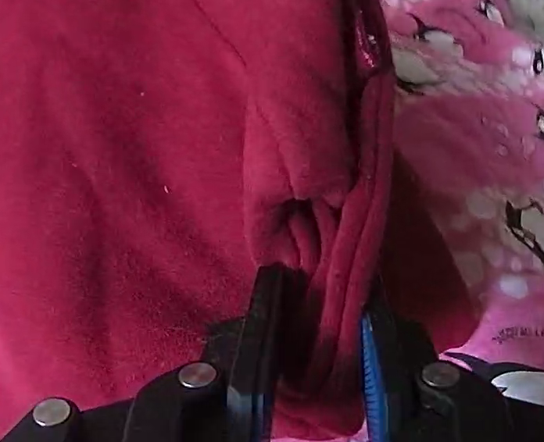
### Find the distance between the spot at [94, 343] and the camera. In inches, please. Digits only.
5.6

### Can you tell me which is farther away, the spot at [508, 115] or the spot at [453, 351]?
spot at [508, 115]

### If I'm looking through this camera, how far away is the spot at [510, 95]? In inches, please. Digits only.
12.3

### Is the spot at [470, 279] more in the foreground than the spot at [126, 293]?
No

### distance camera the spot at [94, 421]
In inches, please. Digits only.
3.1

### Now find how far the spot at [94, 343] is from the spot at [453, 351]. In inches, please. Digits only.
5.7

